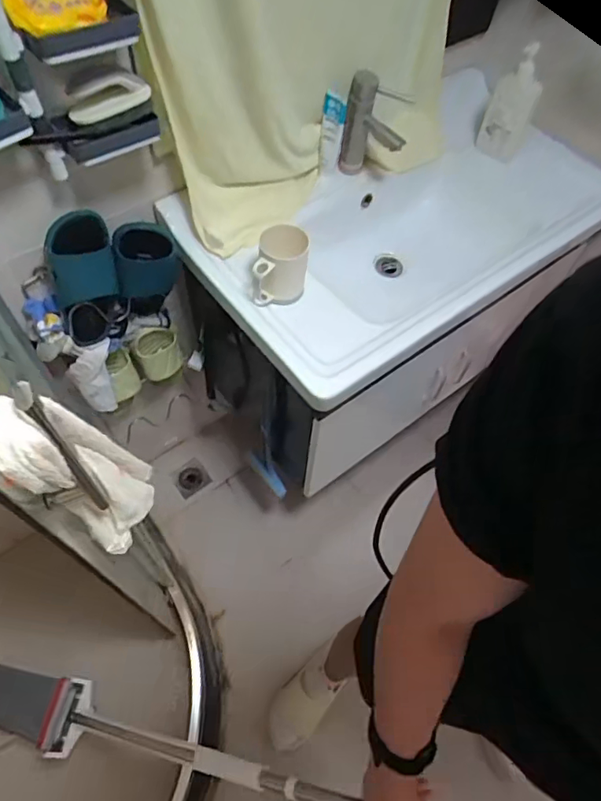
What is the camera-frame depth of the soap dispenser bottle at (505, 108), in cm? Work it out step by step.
Edges: (538, 41), (492, 158)
True size across the view ≈ 23.7 cm
Size in pixels = sqrt((538 - 492)^2 + (158 - 41)^2) = 126 px
Focal length ≈ 530 px
Depth = focal length * true size / size in pixels = 530 * 23.7 / 126 = 99.7 cm
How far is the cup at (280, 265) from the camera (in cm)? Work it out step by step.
Edges: (284, 224), (278, 304)
True size across the view ≈ 13.1 cm
Size in pixels = sqrt((284 - 278)^2 + (304 - 224)^2) = 80 px
Depth = focal length * true size / size in pixels = 530 * 13.1 / 80 = 86.8 cm
